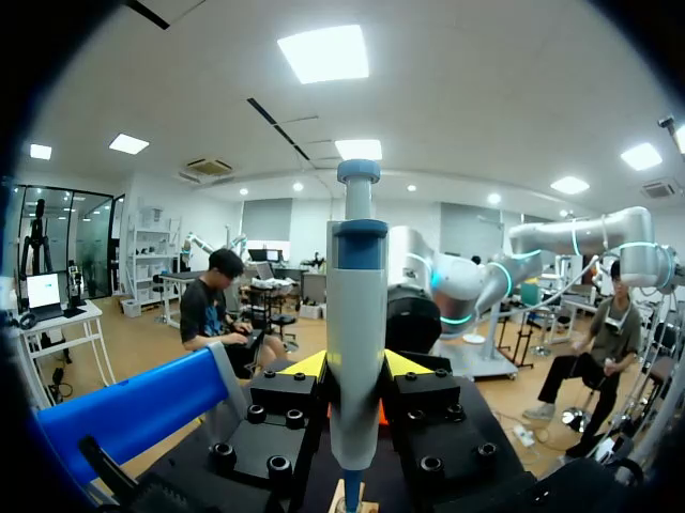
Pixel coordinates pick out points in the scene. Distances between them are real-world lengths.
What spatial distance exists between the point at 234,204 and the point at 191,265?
7.385 ft

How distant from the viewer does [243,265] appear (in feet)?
4.44

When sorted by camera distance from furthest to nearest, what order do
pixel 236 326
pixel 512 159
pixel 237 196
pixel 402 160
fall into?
pixel 237 196
pixel 402 160
pixel 512 159
pixel 236 326

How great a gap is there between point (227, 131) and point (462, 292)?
303.9cm

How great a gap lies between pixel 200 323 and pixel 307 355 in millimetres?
1476

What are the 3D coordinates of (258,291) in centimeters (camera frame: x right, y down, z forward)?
(-98.0, 24.5, 220.3)

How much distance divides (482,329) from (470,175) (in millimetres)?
2675

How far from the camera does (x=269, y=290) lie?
2.21 meters

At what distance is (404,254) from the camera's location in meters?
0.37

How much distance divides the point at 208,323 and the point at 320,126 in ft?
7.74

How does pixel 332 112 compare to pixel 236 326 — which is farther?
pixel 332 112

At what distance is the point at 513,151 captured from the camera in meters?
2.13

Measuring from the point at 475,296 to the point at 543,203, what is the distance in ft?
17.21

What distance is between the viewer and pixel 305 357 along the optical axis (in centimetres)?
236.0

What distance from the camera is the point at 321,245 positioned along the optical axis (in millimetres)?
5407

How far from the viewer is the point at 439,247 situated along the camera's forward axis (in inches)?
202.48

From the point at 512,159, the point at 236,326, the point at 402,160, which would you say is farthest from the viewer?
the point at 402,160

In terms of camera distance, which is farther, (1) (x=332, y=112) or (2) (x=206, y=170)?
(2) (x=206, y=170)

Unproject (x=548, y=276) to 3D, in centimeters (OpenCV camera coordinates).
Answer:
(476.1, 21.1, 402.6)

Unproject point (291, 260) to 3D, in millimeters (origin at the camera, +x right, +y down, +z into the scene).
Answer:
(-1522, -182, 5485)

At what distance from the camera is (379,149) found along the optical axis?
2.77 m

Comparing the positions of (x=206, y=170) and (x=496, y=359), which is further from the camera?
(x=206, y=170)

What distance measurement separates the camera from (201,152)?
2.54 m
